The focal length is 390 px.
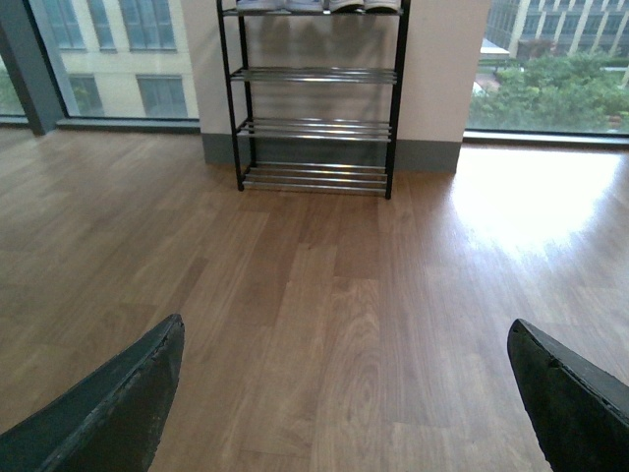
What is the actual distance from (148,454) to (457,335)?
2.596 ft

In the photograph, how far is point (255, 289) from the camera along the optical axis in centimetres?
91.7

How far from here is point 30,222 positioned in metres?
1.18

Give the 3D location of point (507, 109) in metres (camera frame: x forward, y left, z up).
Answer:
(1.631, -0.809, 0.551)

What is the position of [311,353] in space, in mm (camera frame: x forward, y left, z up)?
(756, 7, -218)

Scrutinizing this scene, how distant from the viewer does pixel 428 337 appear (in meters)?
0.79

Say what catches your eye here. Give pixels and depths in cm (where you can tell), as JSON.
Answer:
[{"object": "grey shoes", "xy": [366, 5]}, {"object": "floor", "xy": [531, 192], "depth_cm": 136.1}]

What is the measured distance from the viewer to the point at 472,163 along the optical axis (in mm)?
1585

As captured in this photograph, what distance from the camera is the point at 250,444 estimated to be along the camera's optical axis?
604 mm

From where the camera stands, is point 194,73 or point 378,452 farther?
point 194,73

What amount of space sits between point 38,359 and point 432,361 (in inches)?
29.57

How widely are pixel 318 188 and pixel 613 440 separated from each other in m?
1.32

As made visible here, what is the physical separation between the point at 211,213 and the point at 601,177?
1436mm

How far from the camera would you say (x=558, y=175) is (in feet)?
4.87

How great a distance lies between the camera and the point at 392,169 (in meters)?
1.35

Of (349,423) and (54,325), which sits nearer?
(349,423)

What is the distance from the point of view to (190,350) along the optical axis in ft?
2.49

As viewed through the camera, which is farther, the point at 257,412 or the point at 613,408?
the point at 257,412
